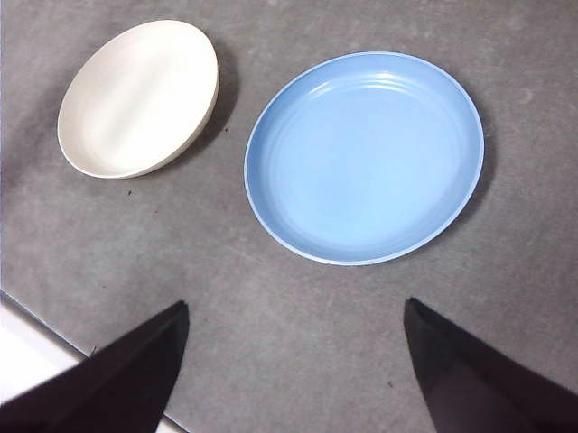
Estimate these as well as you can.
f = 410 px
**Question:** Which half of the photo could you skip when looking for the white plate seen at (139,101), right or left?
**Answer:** Right.

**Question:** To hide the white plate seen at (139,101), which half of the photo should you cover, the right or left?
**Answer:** Left.

